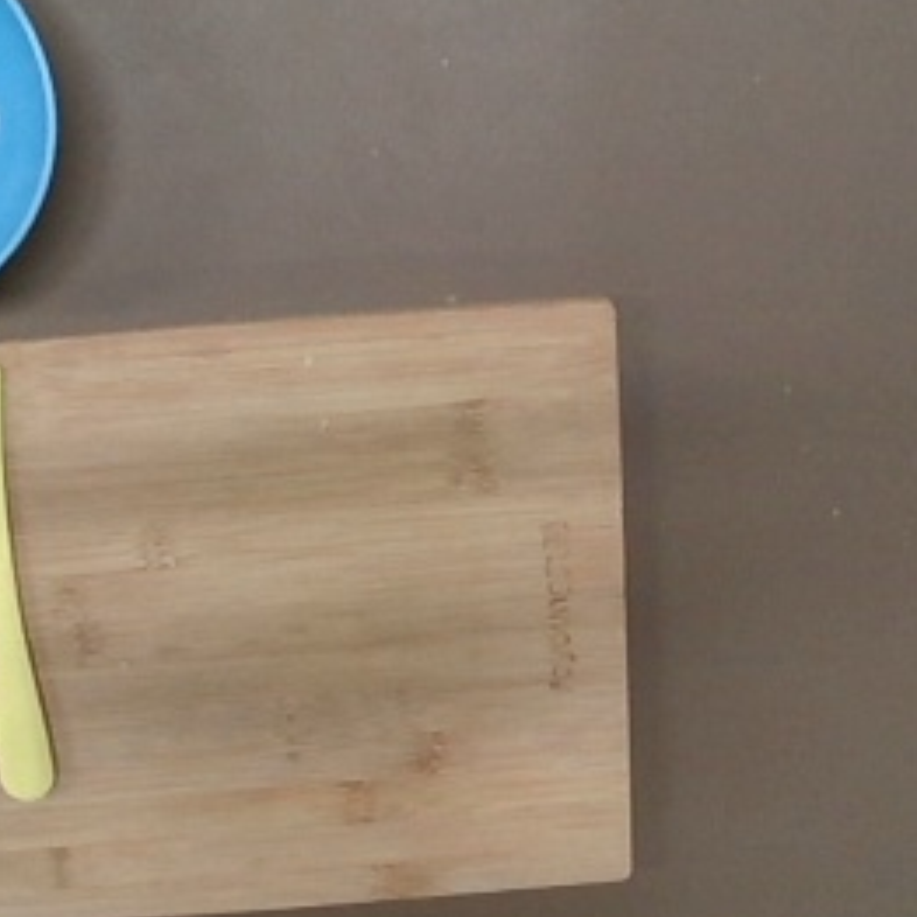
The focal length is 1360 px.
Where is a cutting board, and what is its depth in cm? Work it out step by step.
Position in the image: (323, 544)
Endpoints: (189, 331), (230, 910)
Size in pixels = sqrt((230 - 189)^2 + (910 - 331)^2) = 580 px
Physical size ≈ 23.5 cm
Depth = focal length * physical size / size in pixels = 1360 * 23.5 / 580 = 55.1 cm
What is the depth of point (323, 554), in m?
0.520
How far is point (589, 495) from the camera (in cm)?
51.8
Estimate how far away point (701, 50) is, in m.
0.499
